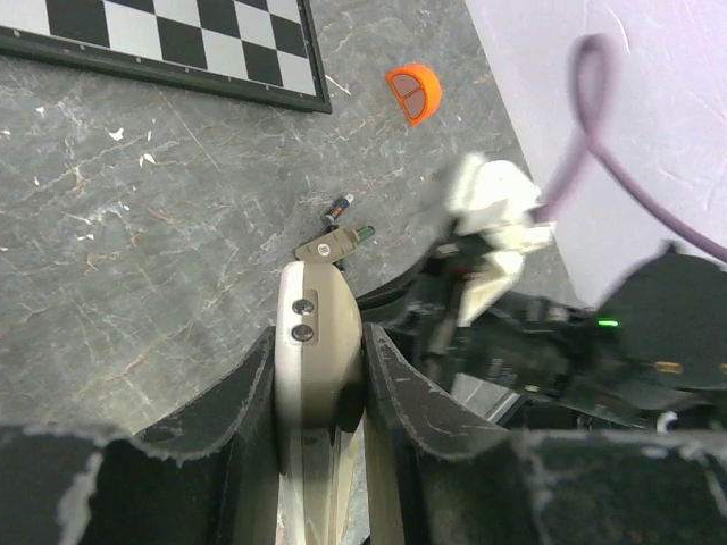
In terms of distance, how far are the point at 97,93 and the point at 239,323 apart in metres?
0.184

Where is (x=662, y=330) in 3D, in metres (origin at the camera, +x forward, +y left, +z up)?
(0.200, -0.117, -0.023)

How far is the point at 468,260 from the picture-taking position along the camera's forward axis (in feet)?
0.751

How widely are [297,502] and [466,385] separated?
1.406ft

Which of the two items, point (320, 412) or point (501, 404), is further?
point (501, 404)

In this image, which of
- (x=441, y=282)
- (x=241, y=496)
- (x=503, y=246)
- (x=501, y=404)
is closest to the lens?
(x=241, y=496)

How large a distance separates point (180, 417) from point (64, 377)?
0.235m

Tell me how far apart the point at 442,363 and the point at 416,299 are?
0.039 metres

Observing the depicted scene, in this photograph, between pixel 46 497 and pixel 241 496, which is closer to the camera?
pixel 46 497

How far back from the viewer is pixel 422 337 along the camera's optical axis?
0.869ft

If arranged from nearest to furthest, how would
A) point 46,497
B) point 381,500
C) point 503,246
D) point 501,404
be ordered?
point 46,497 → point 381,500 → point 503,246 → point 501,404

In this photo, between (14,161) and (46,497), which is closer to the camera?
(46,497)

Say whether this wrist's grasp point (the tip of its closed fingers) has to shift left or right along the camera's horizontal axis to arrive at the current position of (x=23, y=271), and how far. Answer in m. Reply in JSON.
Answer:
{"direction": "left", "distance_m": 0.180}

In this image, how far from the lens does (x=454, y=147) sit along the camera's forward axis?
0.626 meters

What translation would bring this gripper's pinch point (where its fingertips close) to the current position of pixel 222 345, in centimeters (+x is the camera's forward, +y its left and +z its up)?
(19.2, 8.8, -3.3)

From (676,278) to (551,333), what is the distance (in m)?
0.073

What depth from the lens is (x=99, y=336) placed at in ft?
0.933

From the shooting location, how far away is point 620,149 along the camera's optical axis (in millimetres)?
713

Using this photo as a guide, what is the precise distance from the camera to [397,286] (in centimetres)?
31.2

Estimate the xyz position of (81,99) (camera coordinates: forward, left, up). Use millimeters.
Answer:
(308, 185, 114)

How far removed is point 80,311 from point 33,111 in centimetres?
12.7

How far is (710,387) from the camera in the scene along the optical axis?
0.622 feet

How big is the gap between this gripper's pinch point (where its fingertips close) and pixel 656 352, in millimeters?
135

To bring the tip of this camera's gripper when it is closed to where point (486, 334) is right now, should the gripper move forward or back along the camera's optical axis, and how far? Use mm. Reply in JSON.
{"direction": "forward", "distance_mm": 127}

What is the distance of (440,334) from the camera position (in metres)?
0.257

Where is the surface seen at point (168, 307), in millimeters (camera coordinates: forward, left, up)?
(319, 130, -23)

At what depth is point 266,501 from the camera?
94 mm
